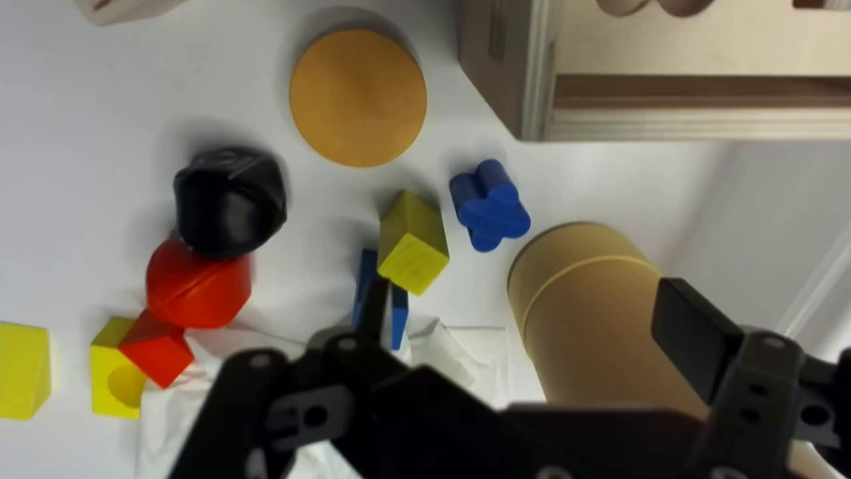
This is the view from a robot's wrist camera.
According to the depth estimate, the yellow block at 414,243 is 24.8 cm from the camera.
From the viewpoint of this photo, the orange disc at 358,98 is 25.0 cm away.
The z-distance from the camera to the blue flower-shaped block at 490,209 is 26.7 cm.
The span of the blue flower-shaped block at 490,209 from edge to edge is 3.6 cm.
